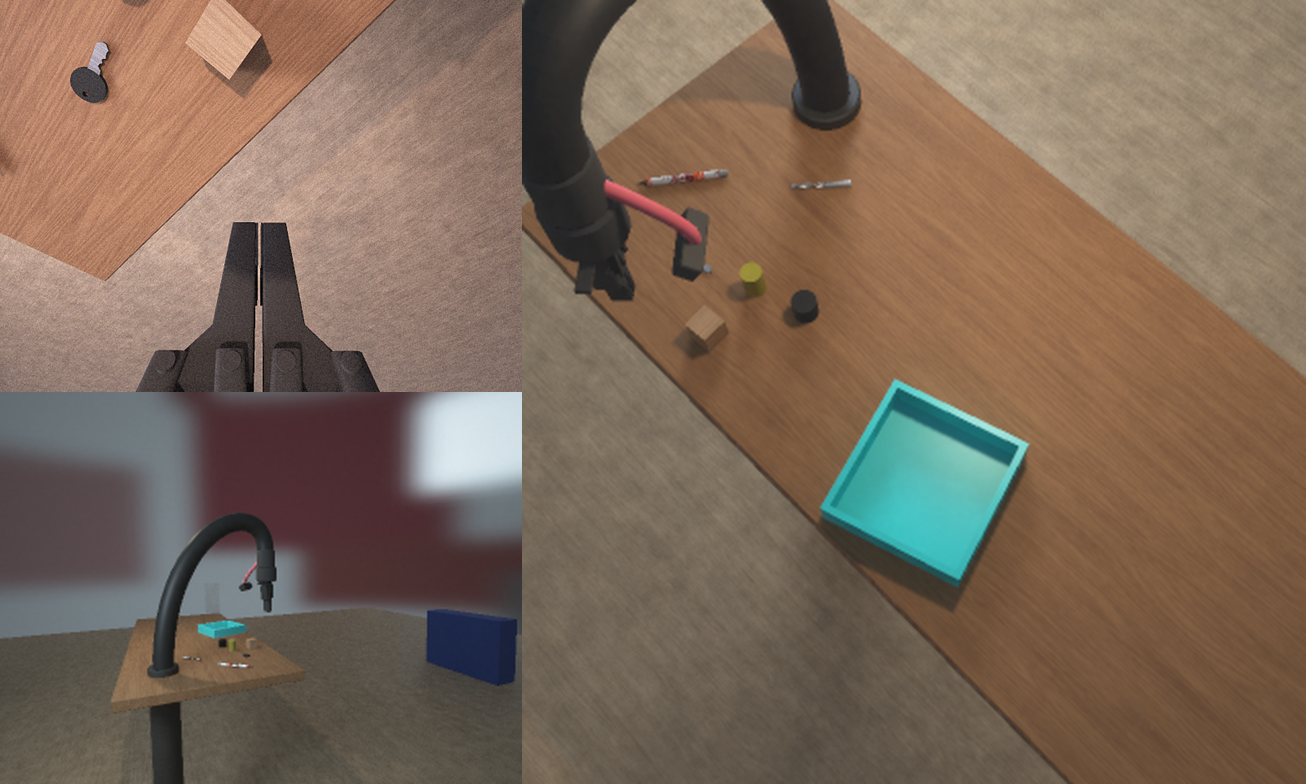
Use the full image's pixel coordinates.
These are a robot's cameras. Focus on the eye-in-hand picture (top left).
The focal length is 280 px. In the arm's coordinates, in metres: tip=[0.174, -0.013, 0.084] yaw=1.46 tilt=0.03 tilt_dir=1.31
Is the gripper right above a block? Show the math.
Block: at (224, 36)
Spot straight below the gripper: (255, 122)
Error right in the picture ≈ -0.018 m
Error up in the picture ≈ 0.064 m
Picture right, in the arm's axes = (cos(yaw), sin(yaw)) = (cos(1.46), sin(1.46)) = (0.111, 0.994)
Picture up, in the arm's axes = (-sin(yaw), cos(yaw)) = (-0.994, 0.111)
Move = error right × picture right + error up × picture up = -0.018 × (0.111, 0.994) + 0.064 × (-0.994, 0.111) = (-0.066, -0.011) m
New position = tip + move = (0.174, -0.013) + (-0.066, -0.011) = (0.108, -0.024) m
Distance to move = √((-0.066)² + (-0.011)²) = 0.067 m
Lined up (within 0.02 m)? 0.067 ≥ 0.02, so no
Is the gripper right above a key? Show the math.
Key: at (91, 77)
Spot straight below the gripper: (255, 122)
Error right in the picture ≈ -0.119 m
Error up in the picture ≈ 0.035 m
Picture right, in the arm's axes = (cos(yaw), sin(yaw)) = (cos(1.46), sin(1.46)) = (0.111, 0.994)
Picture up, in the arm's axes = (-sin(yaw), cos(yaw)) = (-0.994, 0.111)
Move = error right × picture right + error up × picture up = -0.119 × (0.111, 0.994) + 0.035 × (-0.994, 0.111) = (-0.048, -0.114) m
New position = tip + move = (0.174, -0.013) + (-0.048, -0.114) = (0.126, -0.127) m
Distance to move = √((-0.048)² + (-0.114)²) = 0.124 m
Lined up (within 0.02 m)? 0.124 ≥ 0.02, so no
